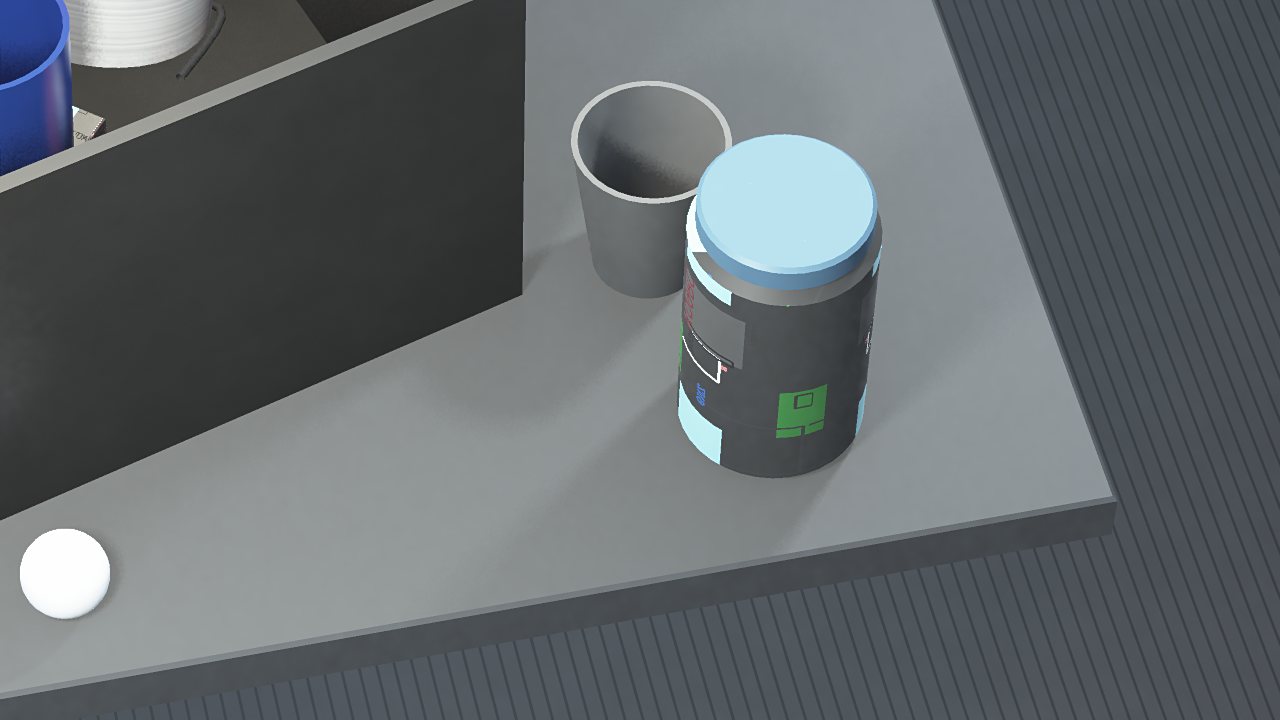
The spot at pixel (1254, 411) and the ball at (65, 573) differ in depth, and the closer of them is the ball at (65, 573).
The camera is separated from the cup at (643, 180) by 2.22 m.
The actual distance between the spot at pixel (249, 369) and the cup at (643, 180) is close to 0.22 m.
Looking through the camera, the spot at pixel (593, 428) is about 2.16 m away.
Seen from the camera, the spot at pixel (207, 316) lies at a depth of 2.09 m.
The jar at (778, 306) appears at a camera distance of 2.04 m.
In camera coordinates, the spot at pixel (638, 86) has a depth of 2.17 m.
